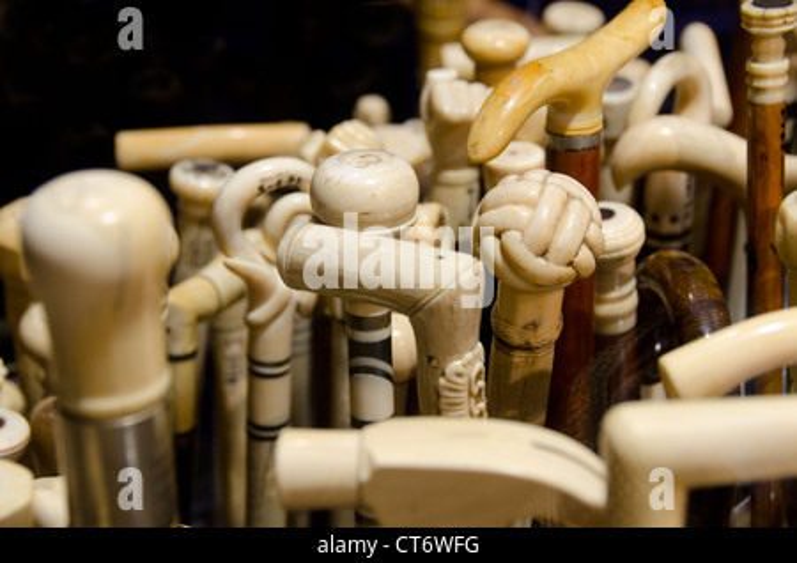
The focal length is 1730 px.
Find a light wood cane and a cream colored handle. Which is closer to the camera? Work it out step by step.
Light wood cane: at (263, 324), depth ≈ 90.6 cm
Cream colored handle: at (440, 466), depth ≈ 65.9 cm
Compare the depths: 65.9 < 90.6
Answer: cream colored handle
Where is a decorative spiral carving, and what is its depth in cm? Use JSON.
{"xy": [539, 231], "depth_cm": 75.9}
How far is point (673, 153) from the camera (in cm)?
93.1
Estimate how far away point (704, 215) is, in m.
1.05
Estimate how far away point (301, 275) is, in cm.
74.3
